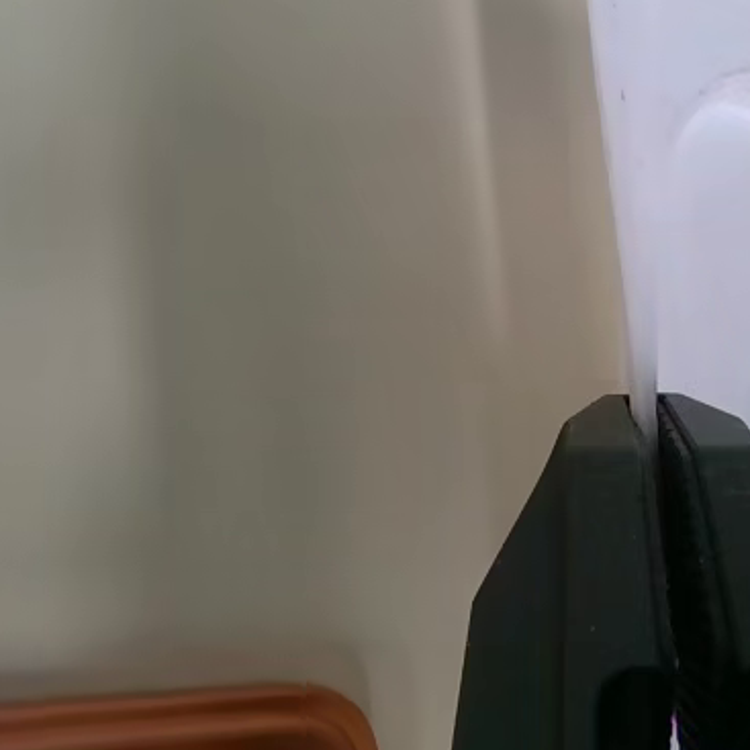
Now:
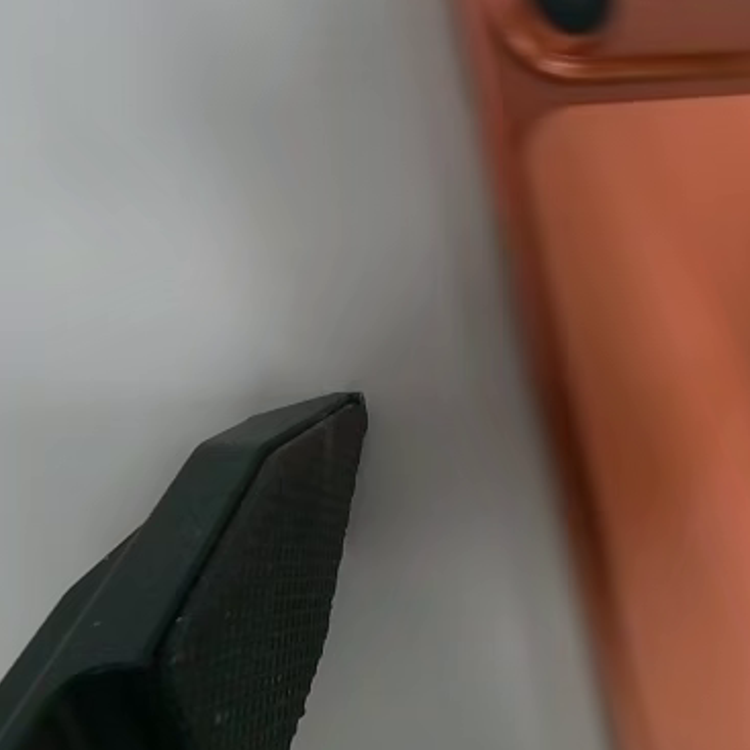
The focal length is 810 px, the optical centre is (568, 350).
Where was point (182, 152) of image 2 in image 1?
out of view
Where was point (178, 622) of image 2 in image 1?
on the gripper
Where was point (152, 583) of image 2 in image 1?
on the gripper
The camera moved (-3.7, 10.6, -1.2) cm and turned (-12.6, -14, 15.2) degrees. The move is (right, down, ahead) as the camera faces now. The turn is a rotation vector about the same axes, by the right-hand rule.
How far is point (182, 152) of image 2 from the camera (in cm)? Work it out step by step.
Match in image 1: out of view, so can't triangulate
Depth by eye ≈ 9.8 cm
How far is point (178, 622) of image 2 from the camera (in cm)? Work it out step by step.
Match in image 1: it moves with the camera, so can't triangulate
Depth by eye ≈ 5.8 cm
